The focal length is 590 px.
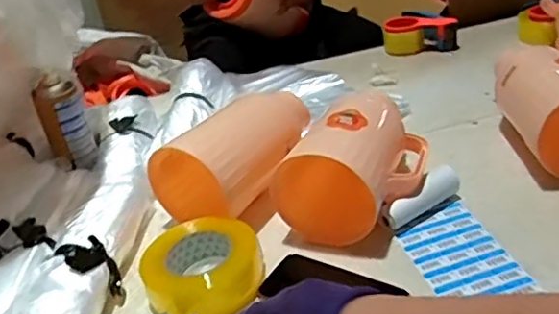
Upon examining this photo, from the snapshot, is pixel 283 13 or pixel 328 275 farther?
pixel 283 13

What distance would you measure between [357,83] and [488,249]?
51.1 cm

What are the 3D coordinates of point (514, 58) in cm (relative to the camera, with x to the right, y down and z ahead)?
(37.3, -15.7, 90.9)

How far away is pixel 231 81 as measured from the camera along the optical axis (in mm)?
1160

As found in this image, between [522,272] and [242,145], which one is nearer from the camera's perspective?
[522,272]

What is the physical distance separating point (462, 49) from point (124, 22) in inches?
60.15

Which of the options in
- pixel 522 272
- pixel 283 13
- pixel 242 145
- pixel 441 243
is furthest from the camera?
pixel 283 13

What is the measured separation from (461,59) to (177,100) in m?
0.584

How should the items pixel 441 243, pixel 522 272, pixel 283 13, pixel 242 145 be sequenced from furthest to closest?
1. pixel 283 13
2. pixel 242 145
3. pixel 441 243
4. pixel 522 272

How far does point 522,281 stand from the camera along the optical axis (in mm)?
647

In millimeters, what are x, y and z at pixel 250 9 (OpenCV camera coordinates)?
(-66, -348, 1400)

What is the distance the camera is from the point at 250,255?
712mm

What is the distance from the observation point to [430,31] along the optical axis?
1.207m

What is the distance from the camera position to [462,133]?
91.4cm

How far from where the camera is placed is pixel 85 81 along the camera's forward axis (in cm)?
220.6

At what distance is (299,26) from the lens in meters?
1.512

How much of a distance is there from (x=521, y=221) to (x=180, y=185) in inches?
17.77

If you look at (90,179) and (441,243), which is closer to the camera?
(441,243)

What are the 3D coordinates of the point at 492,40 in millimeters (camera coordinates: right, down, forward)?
(457, -250, 1234)

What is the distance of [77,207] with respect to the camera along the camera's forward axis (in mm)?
836

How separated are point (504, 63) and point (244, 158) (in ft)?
1.467

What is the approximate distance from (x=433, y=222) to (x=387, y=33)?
58.5 centimetres

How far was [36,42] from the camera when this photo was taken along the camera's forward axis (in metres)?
0.776
